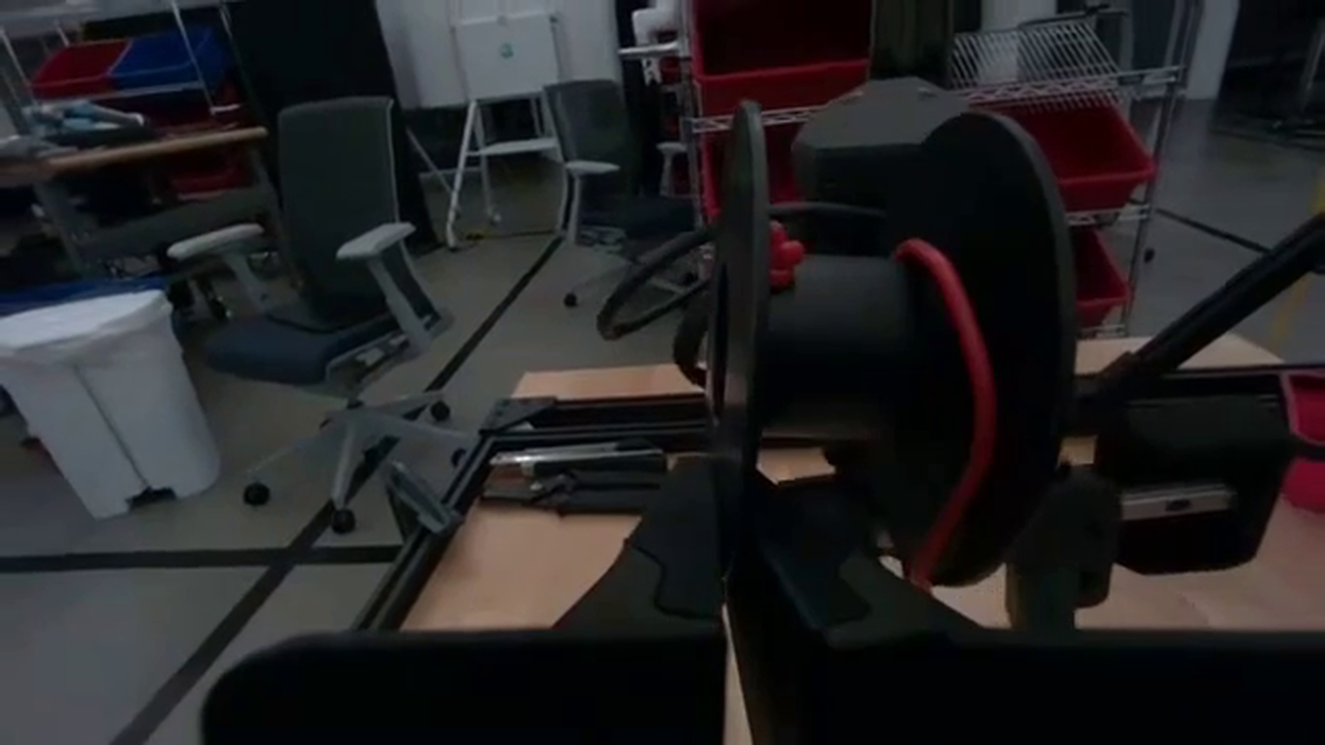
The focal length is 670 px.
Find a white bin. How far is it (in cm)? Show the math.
Position in the image: (94, 375)
Endpoints: (71, 303), (134, 495)
Size in pixels = √((134 - 71)² + (495 - 303)²) = 202 px
Actual size ≈ 60.5 cm
Distance = focal length · actual size / size in pixels = 670 · 60.5 / 202 = 200.7 cm
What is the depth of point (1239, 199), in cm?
354.4
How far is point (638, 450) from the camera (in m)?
0.56
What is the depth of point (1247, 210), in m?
3.35
